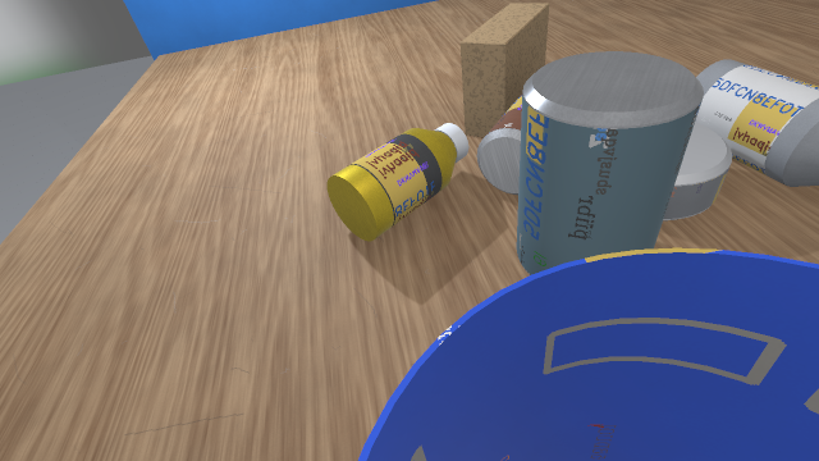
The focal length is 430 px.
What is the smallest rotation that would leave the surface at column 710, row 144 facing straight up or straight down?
0°
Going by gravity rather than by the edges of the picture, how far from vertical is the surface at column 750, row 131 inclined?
13°
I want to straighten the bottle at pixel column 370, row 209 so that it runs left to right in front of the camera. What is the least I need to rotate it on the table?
45°
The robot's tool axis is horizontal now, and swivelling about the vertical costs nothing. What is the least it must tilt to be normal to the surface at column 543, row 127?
0°
